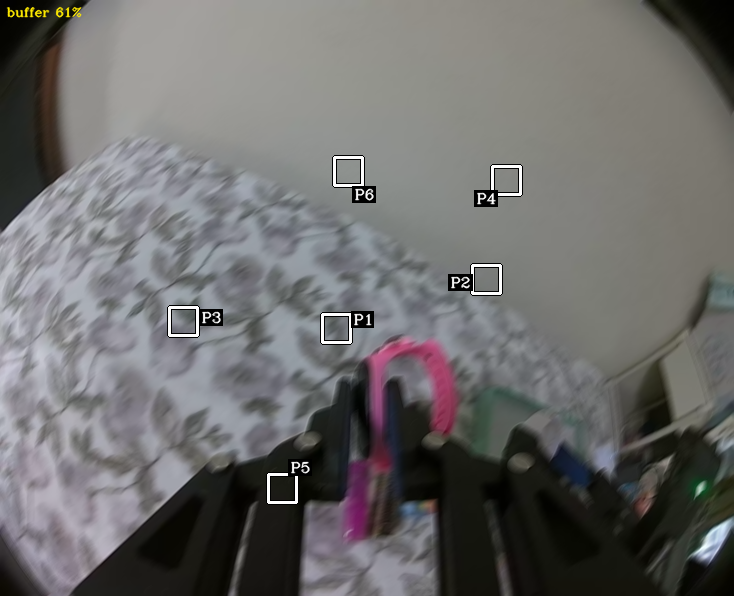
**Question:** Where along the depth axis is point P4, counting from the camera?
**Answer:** 33.5 centimeters.

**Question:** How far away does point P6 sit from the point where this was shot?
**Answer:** 39.0 centimeters.

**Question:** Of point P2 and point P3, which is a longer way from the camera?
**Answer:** Point P2.

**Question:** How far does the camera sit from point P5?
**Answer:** 5.6 centimeters.

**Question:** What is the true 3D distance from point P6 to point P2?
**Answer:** 29.0 centimeters.

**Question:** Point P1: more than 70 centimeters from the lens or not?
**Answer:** No.

